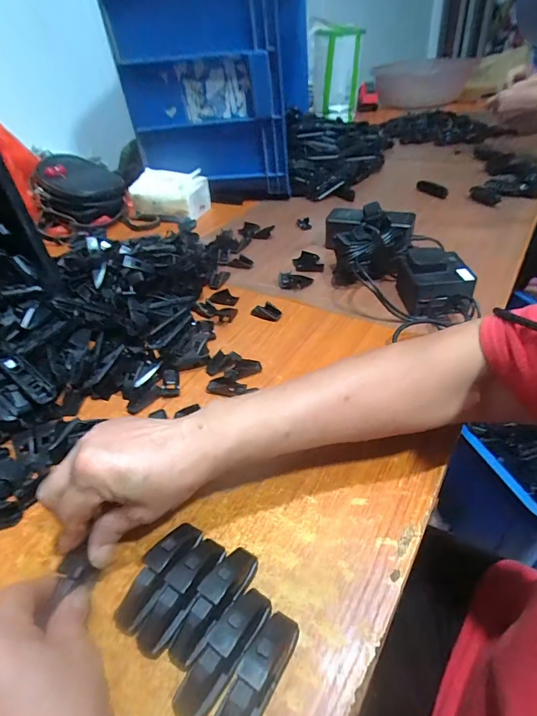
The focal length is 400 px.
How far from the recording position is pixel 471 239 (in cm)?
63.8

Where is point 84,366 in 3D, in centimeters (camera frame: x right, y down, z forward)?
(-20.5, 0.9, 44.6)

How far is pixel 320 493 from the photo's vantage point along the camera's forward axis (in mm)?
324

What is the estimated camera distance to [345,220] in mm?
618

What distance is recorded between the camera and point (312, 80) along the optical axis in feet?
4.48

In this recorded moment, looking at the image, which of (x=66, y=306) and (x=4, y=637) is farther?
(x=66, y=306)

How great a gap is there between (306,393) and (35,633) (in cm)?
21.0

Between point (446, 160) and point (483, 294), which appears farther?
point (446, 160)

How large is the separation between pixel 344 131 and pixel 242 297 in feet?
2.31

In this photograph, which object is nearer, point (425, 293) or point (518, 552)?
point (425, 293)

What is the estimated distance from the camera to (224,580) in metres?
0.26

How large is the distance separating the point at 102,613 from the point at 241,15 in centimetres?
88.6

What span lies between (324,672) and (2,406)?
357 mm

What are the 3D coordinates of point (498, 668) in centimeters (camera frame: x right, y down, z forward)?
(15.5, 20.9, 27.0)

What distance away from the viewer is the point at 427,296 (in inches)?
18.41

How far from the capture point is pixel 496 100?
93.1 centimetres

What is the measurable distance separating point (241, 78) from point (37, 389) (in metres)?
0.68

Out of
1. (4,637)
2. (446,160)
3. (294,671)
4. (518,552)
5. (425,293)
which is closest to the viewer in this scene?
(4,637)

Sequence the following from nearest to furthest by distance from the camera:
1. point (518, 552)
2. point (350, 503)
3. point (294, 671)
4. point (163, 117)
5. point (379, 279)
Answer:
point (294, 671) < point (350, 503) < point (379, 279) < point (518, 552) < point (163, 117)

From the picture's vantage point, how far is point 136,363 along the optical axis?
45.4cm

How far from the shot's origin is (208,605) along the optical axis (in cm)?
25.1

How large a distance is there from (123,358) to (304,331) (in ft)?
0.70

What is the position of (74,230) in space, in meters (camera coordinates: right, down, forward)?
(-0.380, -0.249, 0.787)
